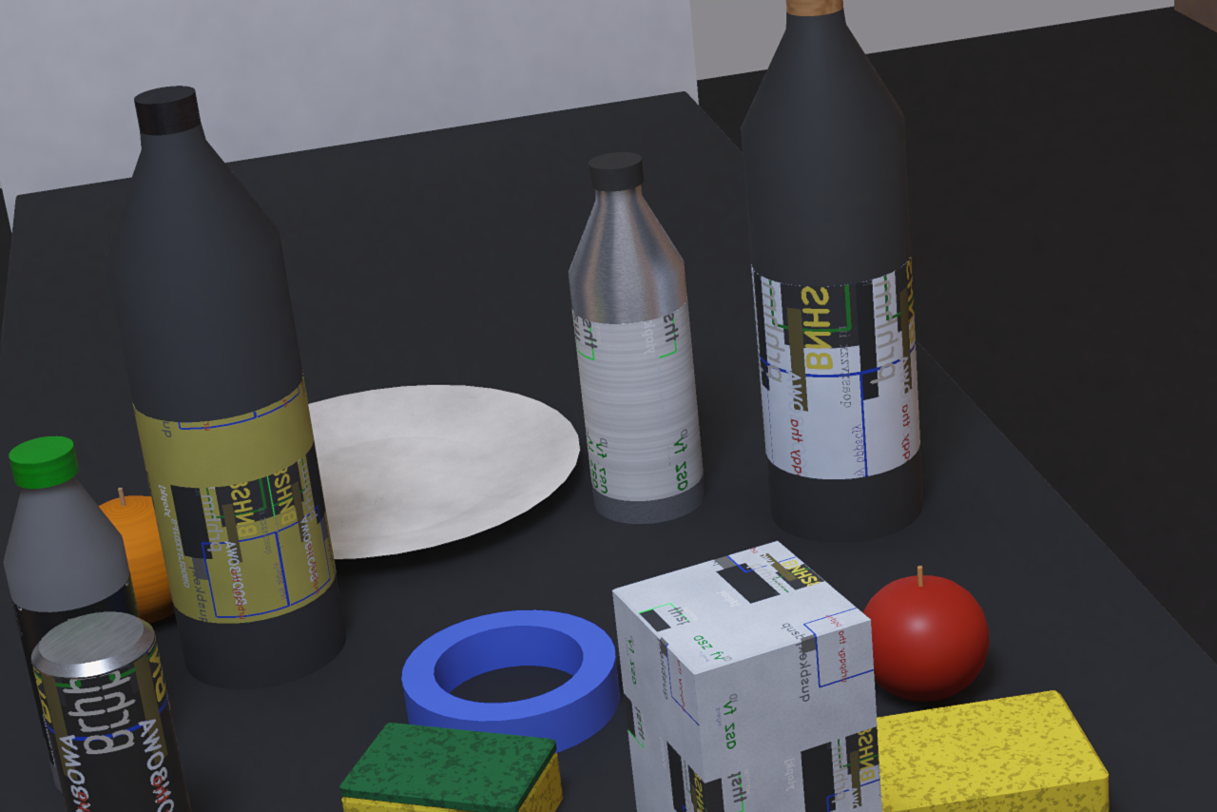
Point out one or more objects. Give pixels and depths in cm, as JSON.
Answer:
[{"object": "bottle", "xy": [634, 354], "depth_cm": 128.4}]

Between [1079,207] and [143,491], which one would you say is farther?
[1079,207]

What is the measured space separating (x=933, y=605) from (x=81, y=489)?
16.13 inches

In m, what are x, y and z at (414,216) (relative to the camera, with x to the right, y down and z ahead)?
(-0.160, -0.157, 1.880)

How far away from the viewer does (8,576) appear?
1.079 metres

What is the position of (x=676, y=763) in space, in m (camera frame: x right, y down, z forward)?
(0.024, 0.129, 0.819)

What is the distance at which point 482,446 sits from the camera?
4.718ft

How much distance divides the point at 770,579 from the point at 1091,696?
1.112ft

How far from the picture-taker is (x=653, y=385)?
4.243 ft

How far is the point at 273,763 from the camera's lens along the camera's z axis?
1129 mm

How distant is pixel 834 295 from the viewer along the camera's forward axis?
4.005ft

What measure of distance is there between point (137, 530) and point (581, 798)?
318 millimetres

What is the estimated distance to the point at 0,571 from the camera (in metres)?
1.354

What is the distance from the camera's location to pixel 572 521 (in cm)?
134.0

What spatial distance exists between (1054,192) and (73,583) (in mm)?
3690

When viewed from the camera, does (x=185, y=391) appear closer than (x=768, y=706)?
No

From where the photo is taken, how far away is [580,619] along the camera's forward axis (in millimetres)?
1182
